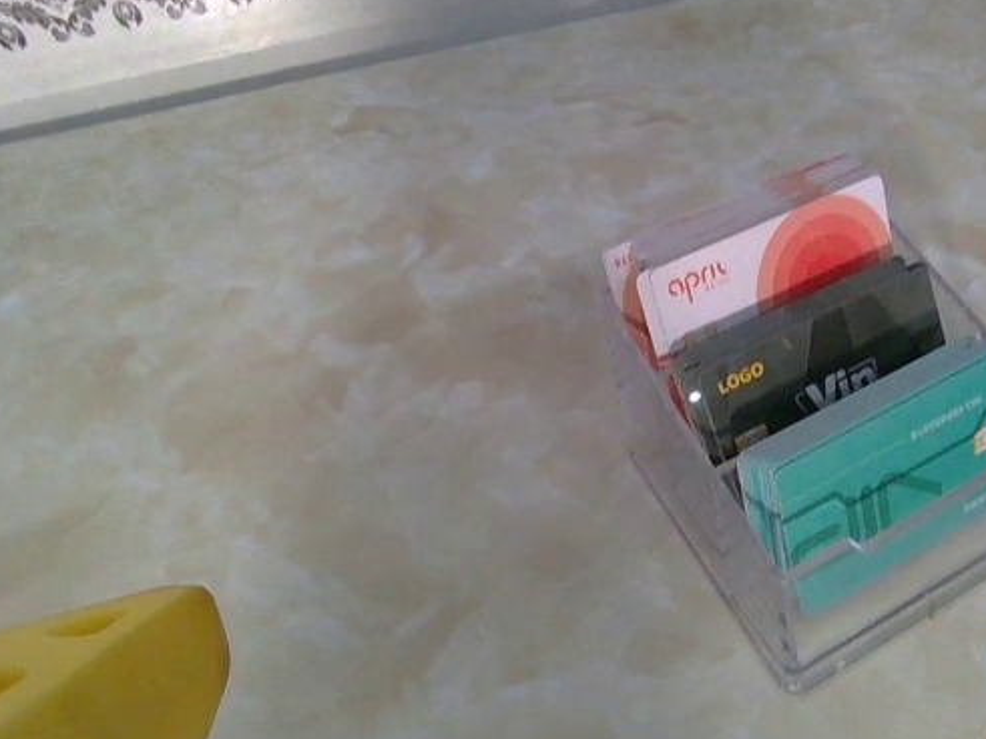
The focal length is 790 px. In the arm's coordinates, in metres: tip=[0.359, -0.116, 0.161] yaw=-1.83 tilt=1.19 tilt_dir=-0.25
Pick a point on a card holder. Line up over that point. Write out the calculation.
Card holder: pixel (828, 575)
Where the gripper would land: below the image
Error right in the image ~ 0.057 m
Error up in the image ~ 0.063 m
Image right, in the arm's axes = (cos(yaw), sin(yaw)) = (cos(-1.83), sin(-1.83)) = (-0.256, -0.967)
Image up, in the arm's axes = (-sin(yaw), cos(yaw)) = (0.967, -0.256)
Move = error right * image right + error up * image up = 0.057 * (-0.256, -0.967) + 0.063 * (0.967, -0.256) = (0.046, -0.071) m
Target = tip + move = (0.359, -0.116) + (0.046, -0.071) = (0.405, -0.187) m
Distance to move = sqrt(0.046**2 + (-0.071)**2) = 0.085 m
Lined up already (within 0.02 m)? 0.085 >= 0.02, so no
